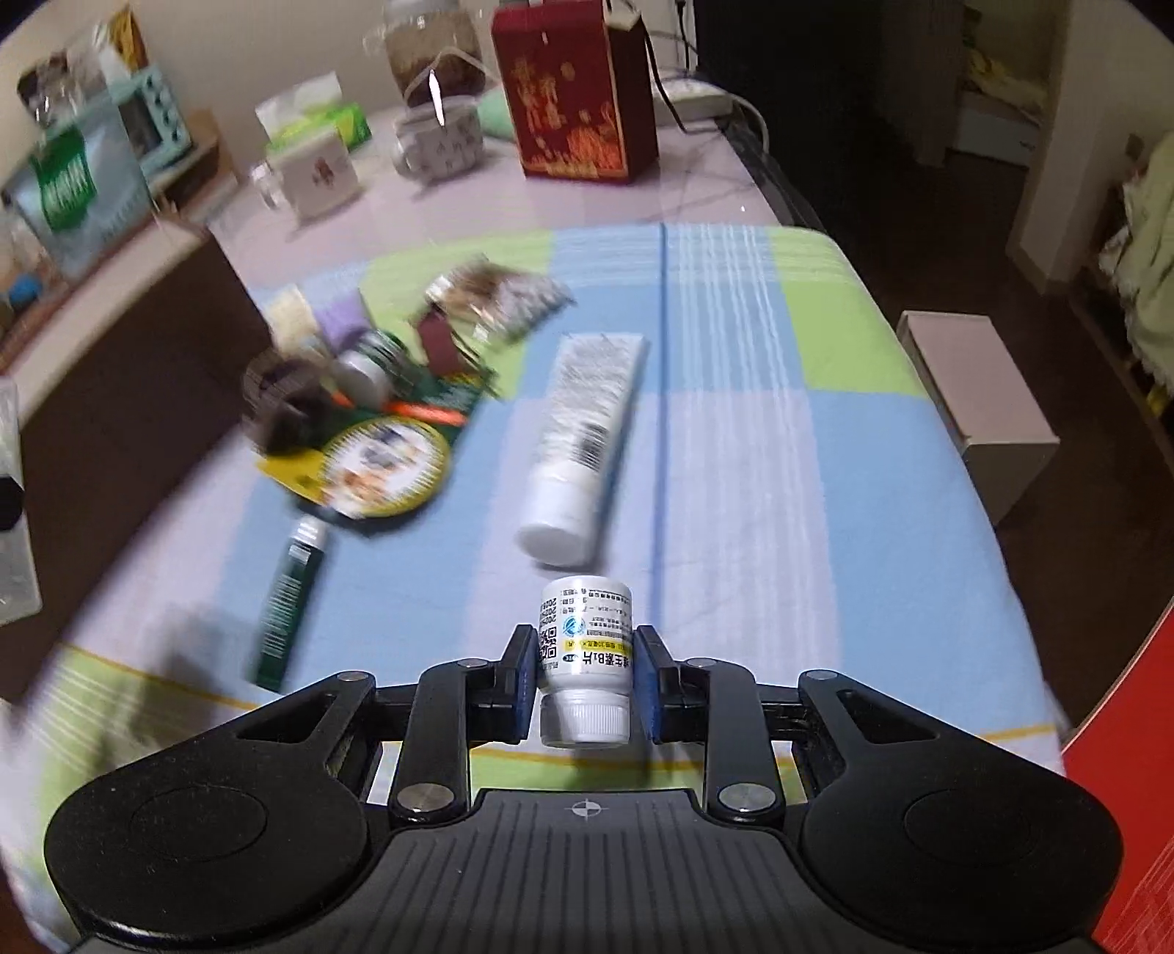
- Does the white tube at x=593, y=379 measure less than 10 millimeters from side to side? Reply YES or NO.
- NO
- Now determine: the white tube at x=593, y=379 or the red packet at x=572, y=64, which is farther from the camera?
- The red packet is more distant.
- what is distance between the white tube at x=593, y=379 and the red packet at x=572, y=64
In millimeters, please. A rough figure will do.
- I get 278 millimeters.
